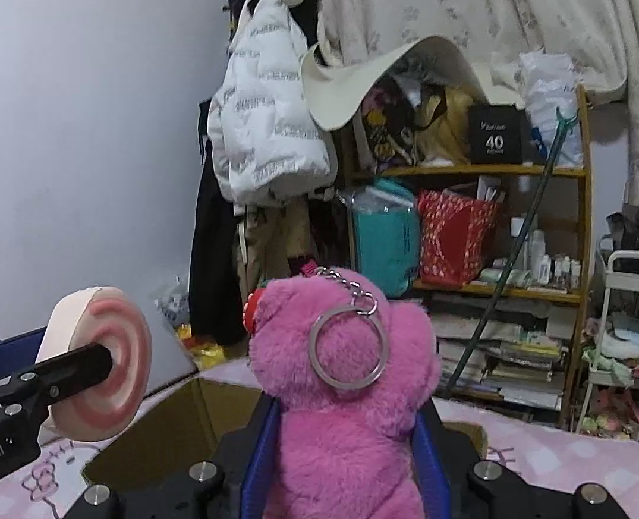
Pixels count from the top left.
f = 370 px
Distance of the point at [152, 212] from the lens?
Options: 118 cm | 65 cm
Answer: 118 cm
Now find how far the point at [369, 170] is from the point at [152, 212].
Options: 36 cm | 312 cm | 74 cm | 152 cm
Answer: 74 cm
Please compare the point at [635, 151] and the point at [610, 193] and say which is nearer to the camera.
Options: the point at [610, 193] | the point at [635, 151]
Answer: the point at [635, 151]
Figure out the depth difference between the point at [229, 286] and the closer point at [414, 123]
Options: 18 cm | 9 cm
Answer: 18 cm
What's the camera's distance to the point at [579, 214]?
Options: 169 cm | 47 cm | 89 cm | 25 cm
Answer: 89 cm
Looking at this photo, what's the depth of the point at [369, 170]?
Options: 59 cm | 183 cm | 104 cm | 322 cm
Answer: 104 cm
Could you tell me how far apart the point at [414, 123] and the point at [635, 151] really are?
Options: 46 cm | 65 cm
Answer: 65 cm
